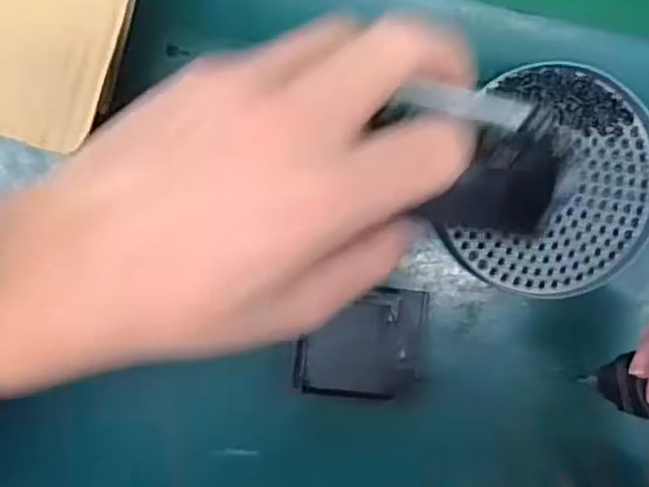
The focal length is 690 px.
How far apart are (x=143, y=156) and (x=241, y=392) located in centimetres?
20.8

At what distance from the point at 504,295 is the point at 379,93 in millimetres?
191

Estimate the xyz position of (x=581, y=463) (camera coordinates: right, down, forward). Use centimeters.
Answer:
(14.7, 12.6, 37.8)

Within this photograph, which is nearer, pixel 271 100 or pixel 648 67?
pixel 271 100

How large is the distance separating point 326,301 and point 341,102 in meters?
0.06

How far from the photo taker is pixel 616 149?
0.35 m

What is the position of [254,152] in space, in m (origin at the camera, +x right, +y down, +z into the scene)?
(-0.020, -0.026, 0.204)

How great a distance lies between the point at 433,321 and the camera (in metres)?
0.37

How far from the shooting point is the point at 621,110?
13.64 inches

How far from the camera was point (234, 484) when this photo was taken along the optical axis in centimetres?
38.2

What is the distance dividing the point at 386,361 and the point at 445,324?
0.124 feet

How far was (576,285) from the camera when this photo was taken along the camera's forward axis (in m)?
0.35

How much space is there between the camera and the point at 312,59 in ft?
0.69

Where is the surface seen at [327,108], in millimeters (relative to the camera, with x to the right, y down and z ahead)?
(1, -39, 206)

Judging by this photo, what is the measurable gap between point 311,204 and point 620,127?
0.21 m

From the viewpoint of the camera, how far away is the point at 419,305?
0.36 metres

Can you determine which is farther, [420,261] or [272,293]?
[420,261]

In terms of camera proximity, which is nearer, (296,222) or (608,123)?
(296,222)

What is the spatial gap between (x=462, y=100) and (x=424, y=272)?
12.6 centimetres

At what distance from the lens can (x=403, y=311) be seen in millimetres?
358

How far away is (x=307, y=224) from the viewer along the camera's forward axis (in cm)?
20.8
